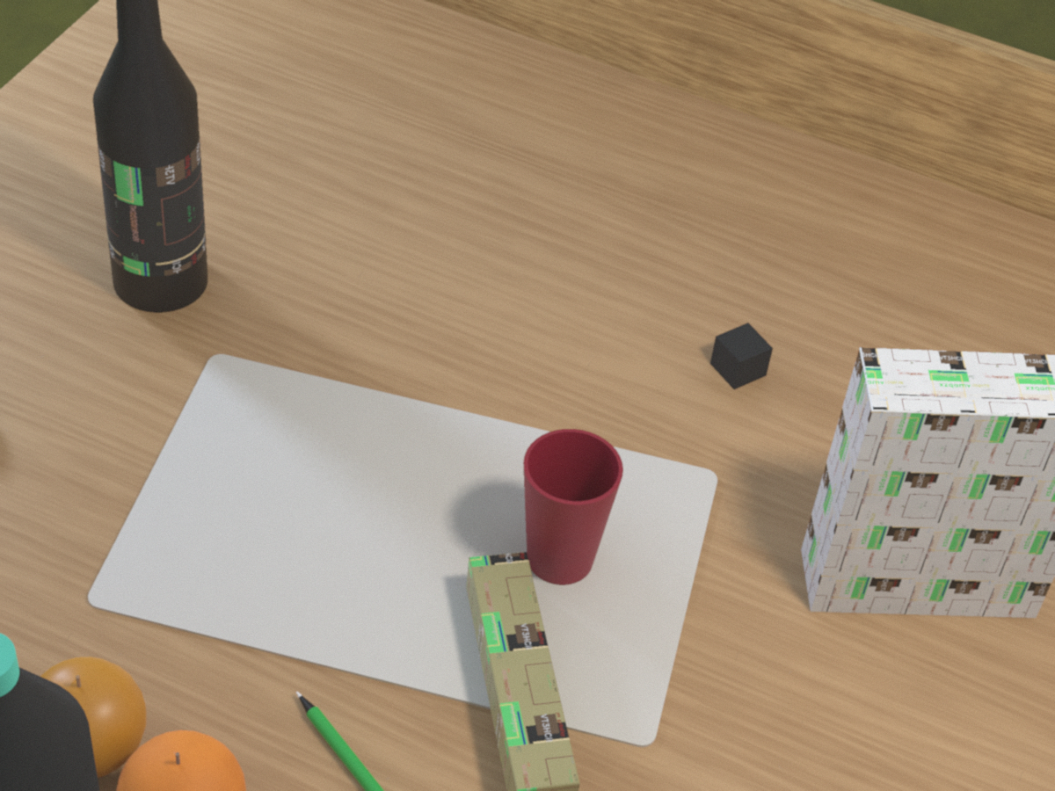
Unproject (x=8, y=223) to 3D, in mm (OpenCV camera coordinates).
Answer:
(-428, -142, 1601)

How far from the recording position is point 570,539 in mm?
1339

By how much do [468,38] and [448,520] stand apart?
585mm

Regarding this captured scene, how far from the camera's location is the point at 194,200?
4.875 ft

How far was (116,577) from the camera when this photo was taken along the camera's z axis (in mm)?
1361

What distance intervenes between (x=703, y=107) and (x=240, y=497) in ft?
2.018

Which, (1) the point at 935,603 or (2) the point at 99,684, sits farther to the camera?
(1) the point at 935,603

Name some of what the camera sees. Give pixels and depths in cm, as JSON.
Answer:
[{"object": "box", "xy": [938, 488], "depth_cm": 129.2}, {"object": "block", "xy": [741, 356], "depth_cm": 151.5}]

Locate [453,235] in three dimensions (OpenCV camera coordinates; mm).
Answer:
(-62, -135, 1633)

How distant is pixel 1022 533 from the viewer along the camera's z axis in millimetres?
1329

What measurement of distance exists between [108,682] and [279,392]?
1.094 feet

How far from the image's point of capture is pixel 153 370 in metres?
1.502

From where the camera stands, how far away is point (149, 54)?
1388mm

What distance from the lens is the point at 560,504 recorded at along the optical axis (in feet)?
4.287

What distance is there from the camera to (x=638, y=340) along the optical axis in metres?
1.564

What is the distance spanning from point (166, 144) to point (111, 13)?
0.433 m

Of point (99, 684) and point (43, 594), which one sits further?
point (43, 594)

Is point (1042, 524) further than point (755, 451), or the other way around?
point (755, 451)
